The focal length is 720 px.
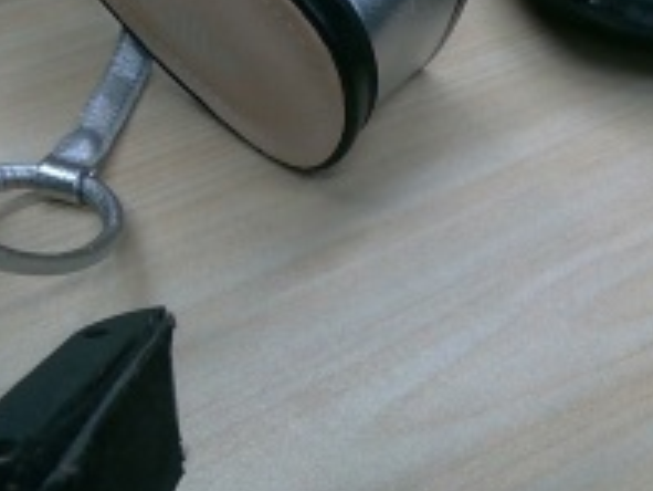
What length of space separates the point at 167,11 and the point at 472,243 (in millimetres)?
84

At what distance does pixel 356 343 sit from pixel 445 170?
5.4 cm

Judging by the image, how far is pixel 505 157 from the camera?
179mm

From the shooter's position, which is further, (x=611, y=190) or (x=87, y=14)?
(x=87, y=14)

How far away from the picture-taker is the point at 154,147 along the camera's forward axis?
0.597ft

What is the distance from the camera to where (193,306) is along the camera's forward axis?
15.2 cm

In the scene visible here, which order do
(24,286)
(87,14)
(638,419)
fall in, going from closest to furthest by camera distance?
(638,419) → (24,286) → (87,14)

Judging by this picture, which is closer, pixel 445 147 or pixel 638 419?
pixel 638 419

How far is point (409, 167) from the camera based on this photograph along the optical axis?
0.580 ft

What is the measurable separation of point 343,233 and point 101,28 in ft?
0.33

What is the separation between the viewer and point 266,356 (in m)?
0.14

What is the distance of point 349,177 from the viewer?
17.5 centimetres

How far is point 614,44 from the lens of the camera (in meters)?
0.21

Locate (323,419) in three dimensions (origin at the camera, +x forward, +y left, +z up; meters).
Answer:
(0.135, 0.000, -0.033)

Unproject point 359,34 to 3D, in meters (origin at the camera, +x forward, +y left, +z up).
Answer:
(0.138, -0.007, 0.040)

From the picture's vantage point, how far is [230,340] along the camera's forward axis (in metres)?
0.15

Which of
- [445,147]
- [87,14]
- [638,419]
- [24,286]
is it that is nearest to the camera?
[638,419]

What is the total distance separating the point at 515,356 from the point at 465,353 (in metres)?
0.01

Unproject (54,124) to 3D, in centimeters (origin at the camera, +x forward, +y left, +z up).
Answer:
(18.7, 6.7, 3.0)

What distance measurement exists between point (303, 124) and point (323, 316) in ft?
0.14

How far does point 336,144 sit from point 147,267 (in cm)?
4.9

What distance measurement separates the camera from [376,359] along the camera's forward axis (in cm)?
14.3
